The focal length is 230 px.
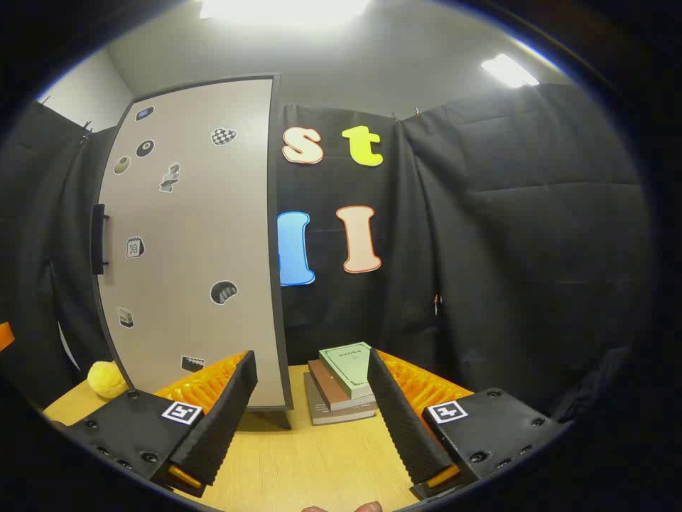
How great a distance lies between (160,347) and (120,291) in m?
0.145

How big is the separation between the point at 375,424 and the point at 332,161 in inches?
45.19

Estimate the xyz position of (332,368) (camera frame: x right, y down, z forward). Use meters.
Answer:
(-0.015, 0.364, 0.583)

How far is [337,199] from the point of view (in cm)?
99.7

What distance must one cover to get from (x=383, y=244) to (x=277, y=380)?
0.837m

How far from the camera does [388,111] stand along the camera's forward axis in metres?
1.099

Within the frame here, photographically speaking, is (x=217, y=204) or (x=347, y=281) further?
(x=347, y=281)

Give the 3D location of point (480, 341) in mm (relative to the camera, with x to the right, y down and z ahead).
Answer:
(527, 346, 669)

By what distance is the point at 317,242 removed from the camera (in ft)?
3.164

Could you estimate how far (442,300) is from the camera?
2.679ft

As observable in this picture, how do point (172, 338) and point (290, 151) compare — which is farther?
point (290, 151)

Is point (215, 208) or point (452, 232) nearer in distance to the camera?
point (215, 208)

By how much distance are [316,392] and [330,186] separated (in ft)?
3.005

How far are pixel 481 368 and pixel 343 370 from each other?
21.68 inches

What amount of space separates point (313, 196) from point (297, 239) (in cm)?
23.2

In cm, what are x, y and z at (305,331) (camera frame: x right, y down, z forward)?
(-14.9, 37.9, 94.4)

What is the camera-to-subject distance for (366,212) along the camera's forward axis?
1032 millimetres

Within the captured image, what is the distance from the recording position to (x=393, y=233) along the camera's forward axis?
1010mm

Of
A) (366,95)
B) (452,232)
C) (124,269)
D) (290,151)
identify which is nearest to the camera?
(124,269)

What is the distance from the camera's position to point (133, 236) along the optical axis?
277 millimetres

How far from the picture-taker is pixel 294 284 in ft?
3.012

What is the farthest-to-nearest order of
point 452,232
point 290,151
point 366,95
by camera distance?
point 366,95
point 290,151
point 452,232

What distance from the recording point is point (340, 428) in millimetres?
402
